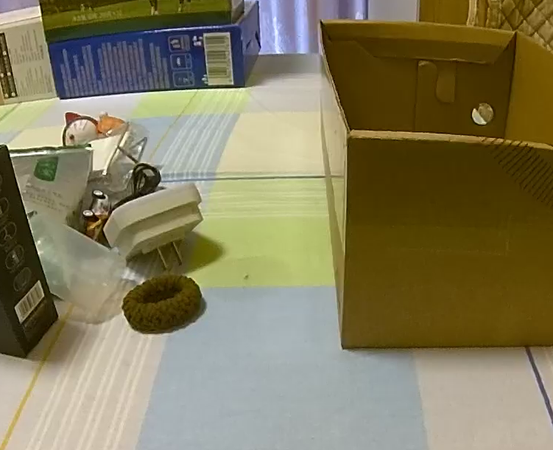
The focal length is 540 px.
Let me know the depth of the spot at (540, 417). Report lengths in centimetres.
26.3 centimetres
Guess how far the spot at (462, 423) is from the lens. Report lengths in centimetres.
26.4 centimetres
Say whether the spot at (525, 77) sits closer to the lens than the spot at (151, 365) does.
no
